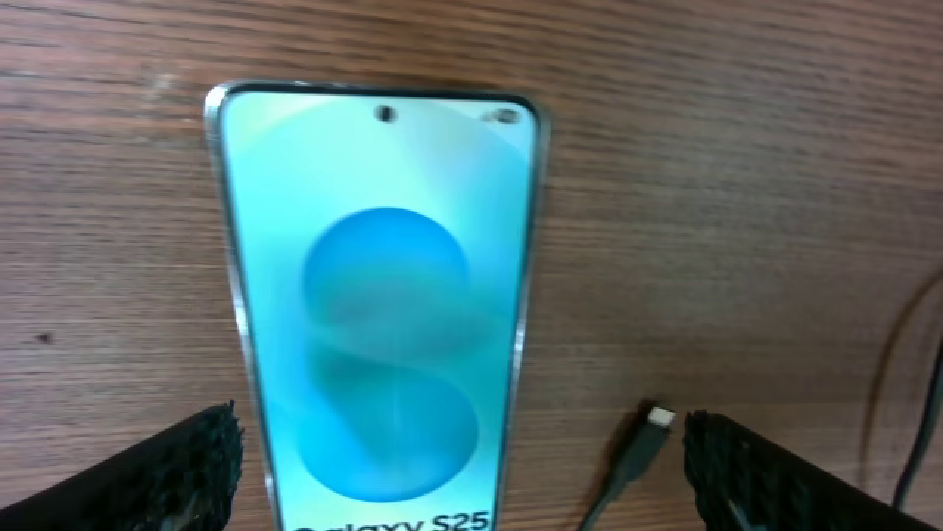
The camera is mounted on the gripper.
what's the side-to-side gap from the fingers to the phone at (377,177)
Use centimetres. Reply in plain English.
To line the gripper up with the phone at (377,177), it needs to move 2.0 cm left.

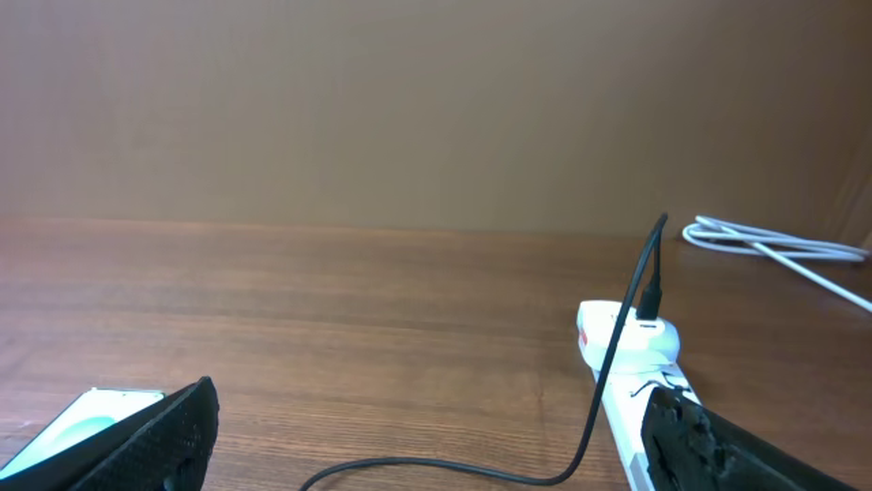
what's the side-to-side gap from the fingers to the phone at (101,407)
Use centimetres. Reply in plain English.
To line the gripper up with the phone at (101,407), it needs to move 24.6 cm left.

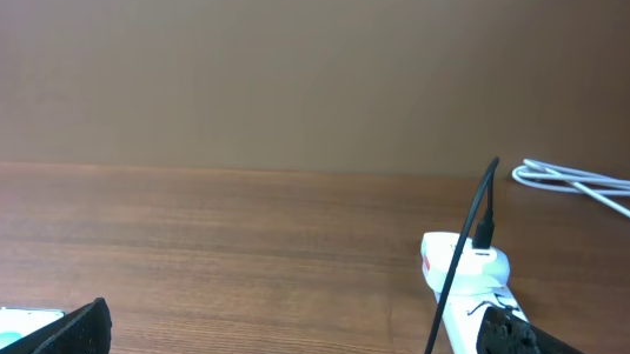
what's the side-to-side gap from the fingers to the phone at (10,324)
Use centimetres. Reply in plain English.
To line the gripper up with the phone at (10,324), it needs to move 24.6 cm left.

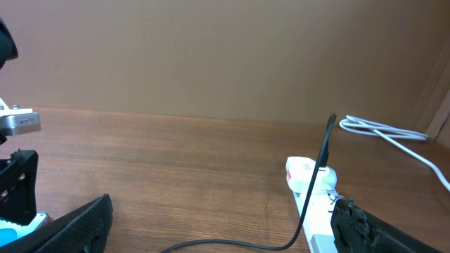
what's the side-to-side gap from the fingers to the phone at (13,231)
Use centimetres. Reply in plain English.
To line the gripper up with the phone at (13,231), it needs to move 25.7 cm left.

